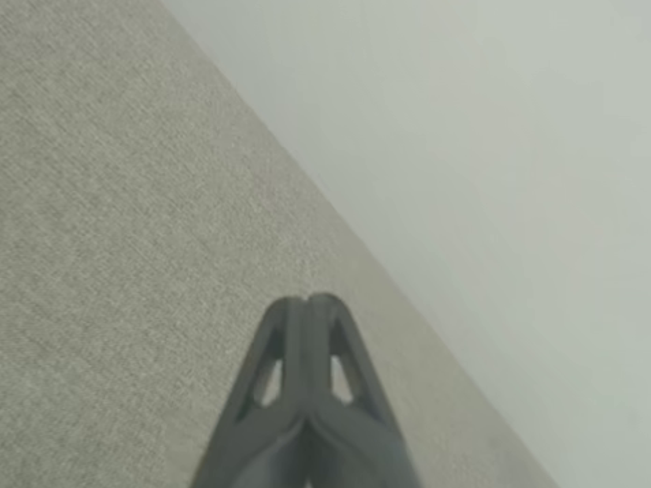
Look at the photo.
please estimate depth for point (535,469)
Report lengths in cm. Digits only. 55.3
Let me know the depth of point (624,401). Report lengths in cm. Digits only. 79.3
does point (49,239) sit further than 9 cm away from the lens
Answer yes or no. Yes
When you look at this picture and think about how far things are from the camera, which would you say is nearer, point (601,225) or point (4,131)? point (4,131)
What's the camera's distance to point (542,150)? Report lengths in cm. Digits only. 62.6
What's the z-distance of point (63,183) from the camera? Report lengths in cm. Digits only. 24.5
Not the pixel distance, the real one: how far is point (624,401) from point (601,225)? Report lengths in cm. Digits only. 25.9
